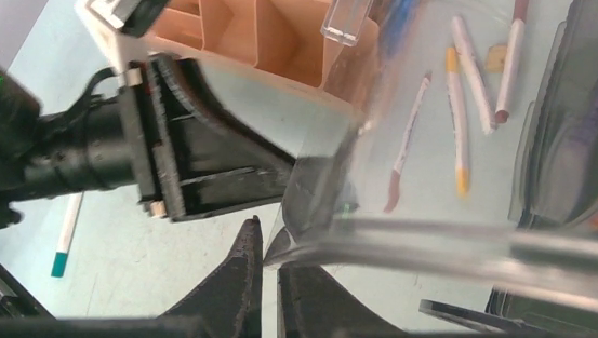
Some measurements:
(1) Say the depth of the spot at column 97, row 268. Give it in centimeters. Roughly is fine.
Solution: The spot at column 97, row 268 sits about 53 cm away.
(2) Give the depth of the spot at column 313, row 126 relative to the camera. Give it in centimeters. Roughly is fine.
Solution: About 47 cm.
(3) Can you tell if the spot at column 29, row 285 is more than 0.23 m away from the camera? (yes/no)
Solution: Yes.
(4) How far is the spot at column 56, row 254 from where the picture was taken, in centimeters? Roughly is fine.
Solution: Depth: 56 cm.
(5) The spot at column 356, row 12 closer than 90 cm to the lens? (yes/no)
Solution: Yes.
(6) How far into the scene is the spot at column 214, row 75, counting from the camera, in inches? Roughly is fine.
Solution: Close to 22 in.
